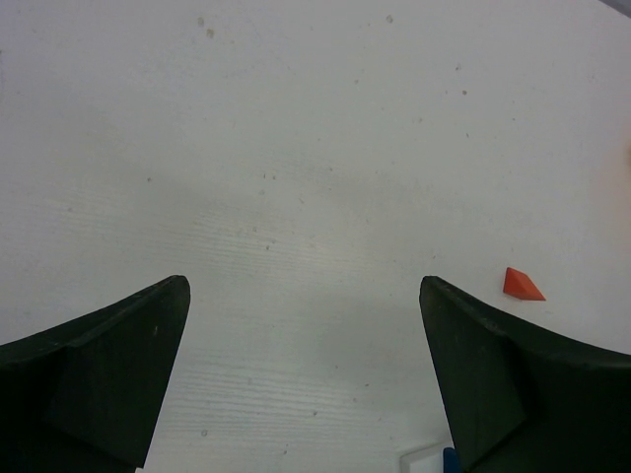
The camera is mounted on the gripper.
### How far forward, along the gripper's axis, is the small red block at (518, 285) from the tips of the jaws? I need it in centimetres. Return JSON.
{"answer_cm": 14.4}

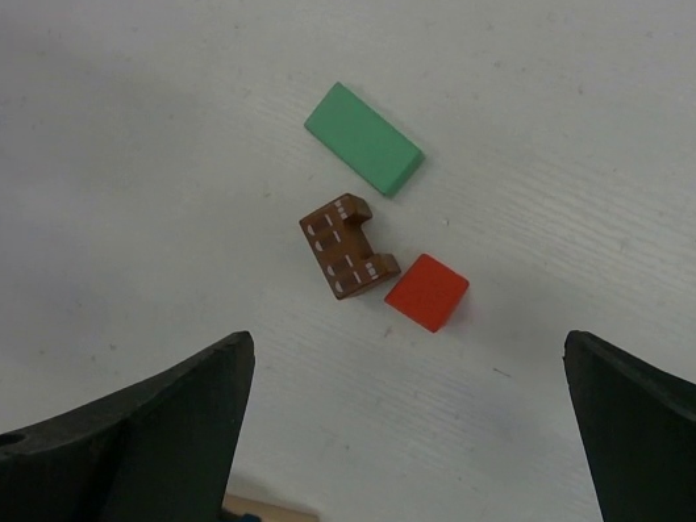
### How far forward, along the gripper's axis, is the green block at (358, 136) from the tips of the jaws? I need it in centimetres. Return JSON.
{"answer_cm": 13.6}

